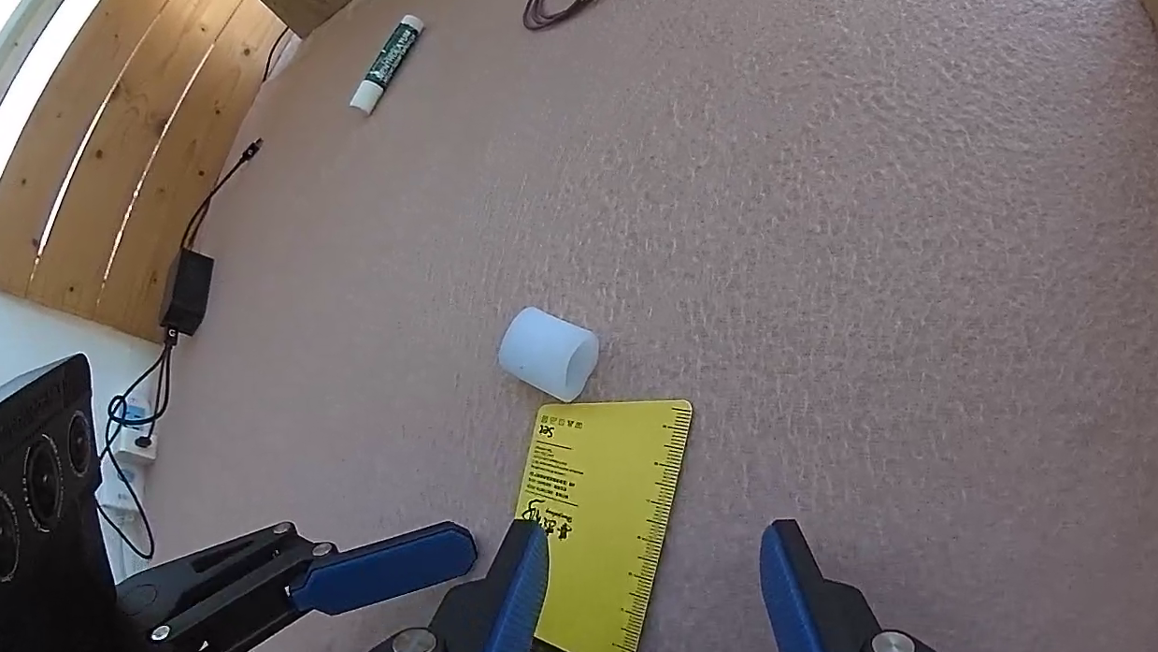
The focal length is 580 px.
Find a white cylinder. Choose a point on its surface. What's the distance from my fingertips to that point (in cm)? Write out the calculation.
Where the fingertips would meet: pixel (657, 543), depth: about 12.9 cm
White cylinder: pixel (549, 354), depth: about 16.2 cm
Ahead = object depth - fingertip depth = 16.2 - 12.9 = 3.3 cm
Right of the fingertips: about -3.1 cm
Down from the fingertips: about -4.5 cm
Straight-line distance = sqrt(ahead^2 + right^2 + down^2) = sqrt(3.3^2 + (-3.1)^2 + (-4.5)^2) = 6.4 cm
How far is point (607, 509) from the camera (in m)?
0.154
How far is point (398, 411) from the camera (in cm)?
20.9
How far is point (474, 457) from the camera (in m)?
0.183
